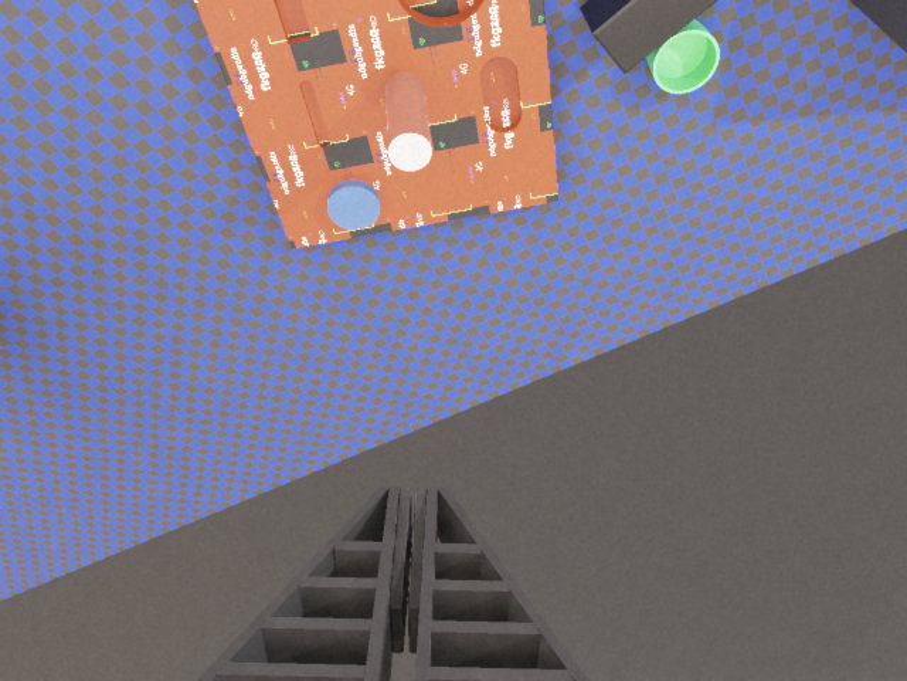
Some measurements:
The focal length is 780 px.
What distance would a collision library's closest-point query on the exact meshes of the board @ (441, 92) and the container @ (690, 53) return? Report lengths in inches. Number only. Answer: 2
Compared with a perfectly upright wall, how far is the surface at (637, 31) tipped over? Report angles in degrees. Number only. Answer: 90
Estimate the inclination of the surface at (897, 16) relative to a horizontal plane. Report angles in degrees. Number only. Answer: 90
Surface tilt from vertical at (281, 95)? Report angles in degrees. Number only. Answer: 90
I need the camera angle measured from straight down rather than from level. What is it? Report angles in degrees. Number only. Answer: 45
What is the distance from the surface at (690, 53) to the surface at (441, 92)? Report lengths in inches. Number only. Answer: 6
